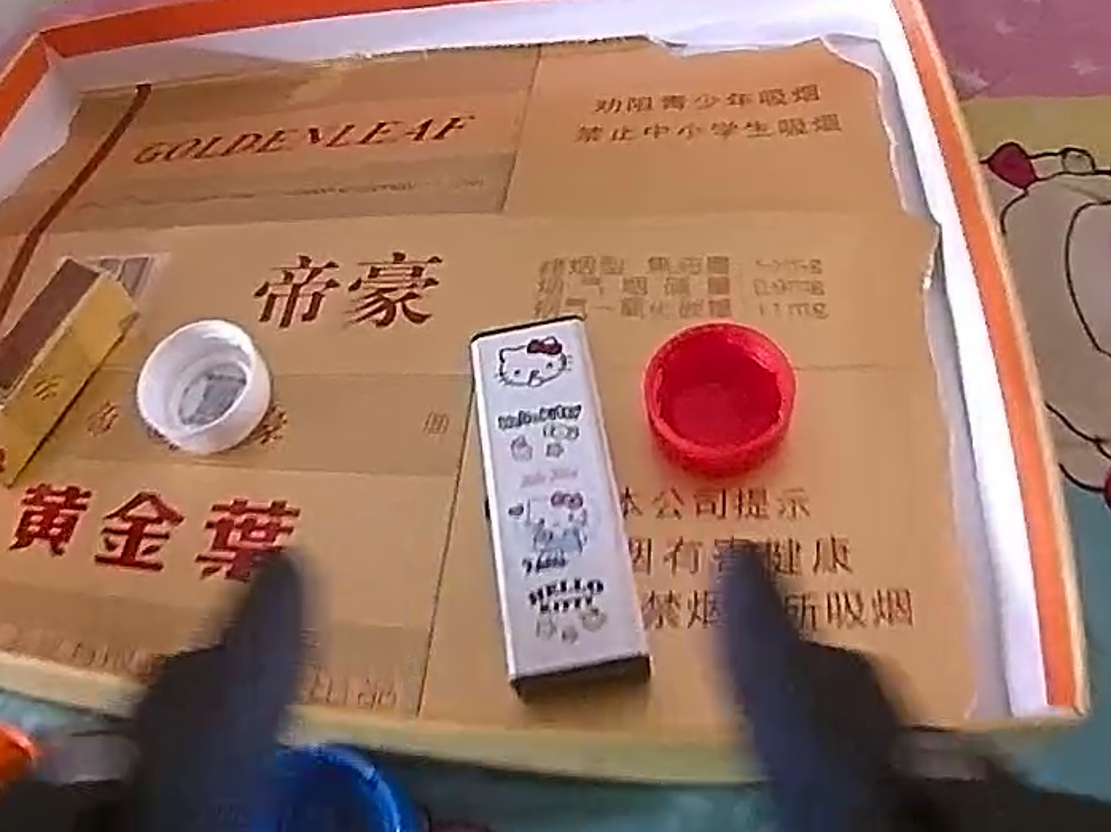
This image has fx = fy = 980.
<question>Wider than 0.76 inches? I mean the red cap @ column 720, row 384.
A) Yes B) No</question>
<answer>A</answer>
